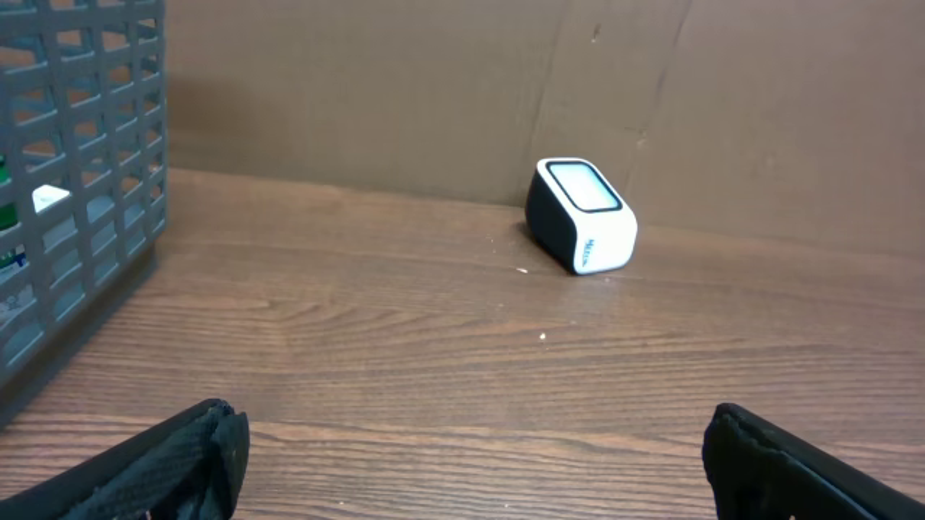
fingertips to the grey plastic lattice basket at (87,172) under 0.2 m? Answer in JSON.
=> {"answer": false}
